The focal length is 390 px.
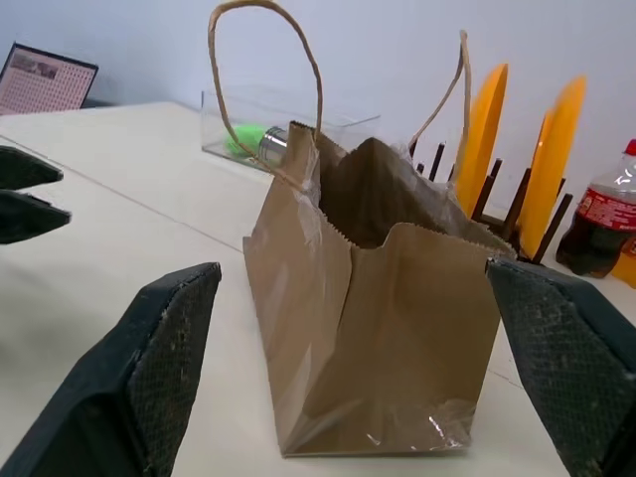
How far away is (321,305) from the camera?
0.20 metres

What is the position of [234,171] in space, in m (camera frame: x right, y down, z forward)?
(-0.118, -0.100, 0.585)

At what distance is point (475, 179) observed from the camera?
1.397 feet

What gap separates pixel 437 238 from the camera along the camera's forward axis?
0.598 feet

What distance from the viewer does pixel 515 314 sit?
8.9 centimetres

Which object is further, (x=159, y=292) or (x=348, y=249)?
(x=348, y=249)

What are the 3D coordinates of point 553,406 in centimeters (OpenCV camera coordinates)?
(4.6, 3.2, 7.5)

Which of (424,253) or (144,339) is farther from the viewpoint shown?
(424,253)

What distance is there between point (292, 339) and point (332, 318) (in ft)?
0.17

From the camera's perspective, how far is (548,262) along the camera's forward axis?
0.53m

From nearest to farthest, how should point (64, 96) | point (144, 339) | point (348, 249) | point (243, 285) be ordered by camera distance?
point (144, 339), point (348, 249), point (243, 285), point (64, 96)

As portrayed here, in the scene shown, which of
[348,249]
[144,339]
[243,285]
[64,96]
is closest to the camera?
[144,339]

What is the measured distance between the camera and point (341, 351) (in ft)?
0.62

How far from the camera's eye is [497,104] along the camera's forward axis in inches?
16.42

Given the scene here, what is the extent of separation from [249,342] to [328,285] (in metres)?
0.12

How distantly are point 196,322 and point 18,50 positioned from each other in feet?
4.04

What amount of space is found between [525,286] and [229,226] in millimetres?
385

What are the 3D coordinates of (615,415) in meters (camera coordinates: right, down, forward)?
(0.048, 0.028, 0.063)

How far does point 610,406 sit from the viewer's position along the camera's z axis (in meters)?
0.06

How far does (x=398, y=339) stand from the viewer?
199mm

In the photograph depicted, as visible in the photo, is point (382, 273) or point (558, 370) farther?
point (382, 273)

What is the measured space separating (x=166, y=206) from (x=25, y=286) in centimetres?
19.1
